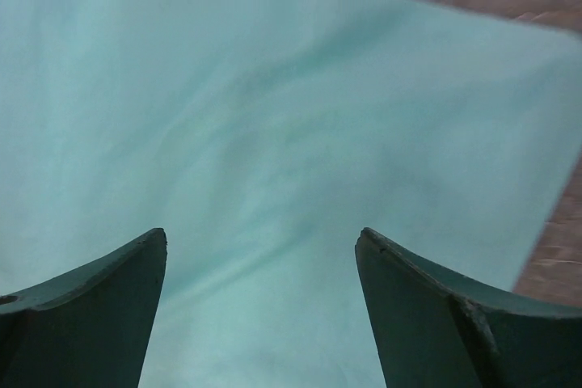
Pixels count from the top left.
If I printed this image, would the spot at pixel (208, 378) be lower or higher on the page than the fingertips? Lower.
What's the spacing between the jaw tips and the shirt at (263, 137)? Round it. Approximately 4 inches.
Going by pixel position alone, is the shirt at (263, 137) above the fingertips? Yes.
